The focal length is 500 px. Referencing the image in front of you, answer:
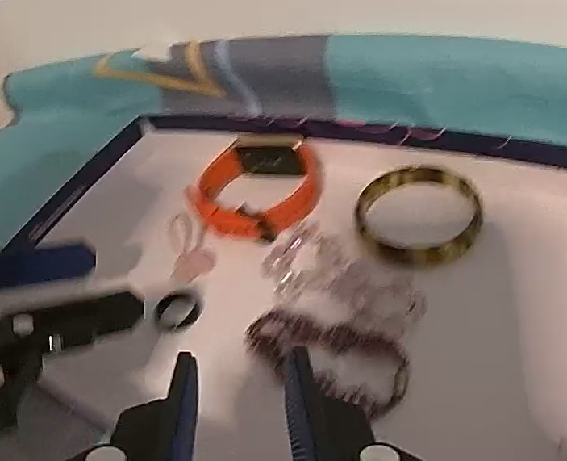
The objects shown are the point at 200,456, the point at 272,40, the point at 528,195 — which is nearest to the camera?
the point at 200,456

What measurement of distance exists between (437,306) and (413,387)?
0.124ft

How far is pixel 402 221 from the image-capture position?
0.762 feet

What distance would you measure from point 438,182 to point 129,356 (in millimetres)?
172

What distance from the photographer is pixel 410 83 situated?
29.1 cm

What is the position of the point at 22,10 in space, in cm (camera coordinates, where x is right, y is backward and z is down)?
(-28.2, -45.2, -24.8)

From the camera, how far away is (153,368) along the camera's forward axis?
0.205 meters

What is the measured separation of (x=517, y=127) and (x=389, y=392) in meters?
0.184

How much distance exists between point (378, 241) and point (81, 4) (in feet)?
1.226

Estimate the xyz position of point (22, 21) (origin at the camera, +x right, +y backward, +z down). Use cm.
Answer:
(-28.9, -46.5, -24.0)

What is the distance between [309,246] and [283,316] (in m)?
0.042

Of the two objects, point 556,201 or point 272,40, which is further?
point 272,40

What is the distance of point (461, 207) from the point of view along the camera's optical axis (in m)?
0.229

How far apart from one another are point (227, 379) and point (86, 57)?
38.5 cm

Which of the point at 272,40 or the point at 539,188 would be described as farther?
the point at 272,40

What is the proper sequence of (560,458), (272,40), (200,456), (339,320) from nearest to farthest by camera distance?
(560,458) → (200,456) → (339,320) → (272,40)

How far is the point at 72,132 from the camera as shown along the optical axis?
0.438m

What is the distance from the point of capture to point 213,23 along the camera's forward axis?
0.358m

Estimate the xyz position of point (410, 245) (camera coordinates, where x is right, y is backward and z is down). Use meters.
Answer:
(0.058, -0.220, 0.007)

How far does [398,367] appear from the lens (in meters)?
0.177

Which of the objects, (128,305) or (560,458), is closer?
(560,458)

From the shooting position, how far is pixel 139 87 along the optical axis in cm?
41.6

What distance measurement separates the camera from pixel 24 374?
12.8cm
